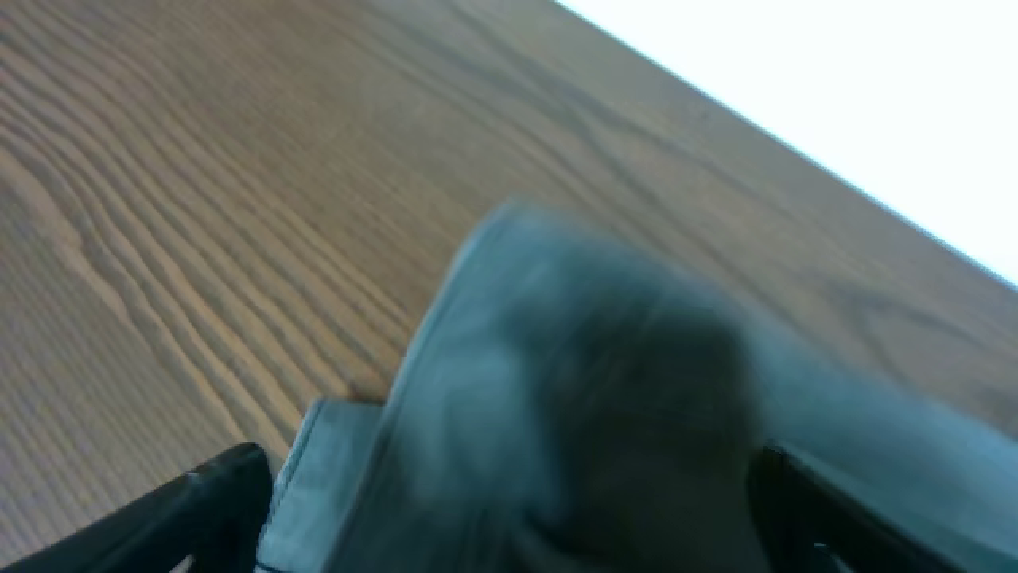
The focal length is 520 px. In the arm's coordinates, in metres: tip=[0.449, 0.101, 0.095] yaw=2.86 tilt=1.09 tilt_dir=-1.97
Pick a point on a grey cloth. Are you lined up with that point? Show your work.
Grey cloth: at (595, 392)
Going straight down, the gripper lands at: (443, 553)
Offset right in the image ≈ 0.060 m
Offset up in the image ≈ 0.065 m
Image right, in the arm's axes = (cos(yaw), sin(yaw)) = (cos(2.86), sin(2.86)) = (-0.961, 0.278)
Image up, in the arm's axes = (-sin(yaw), cos(yaw)) = (-0.278, -0.961)
Move = offset right · image right + offset up · image up = 0.060 · (-0.961, 0.278) + 0.065 · (-0.278, -0.961) = (-0.076, -0.046) m
New position = tip + move = (0.449, 0.101) + (-0.076, -0.046) = (0.373, 0.055) m
Distance to move = √((-0.076)² + (-0.046)²) = 0.089 m
Lined up (within 0.02 m)? 0.089 ≥ 0.02, so no
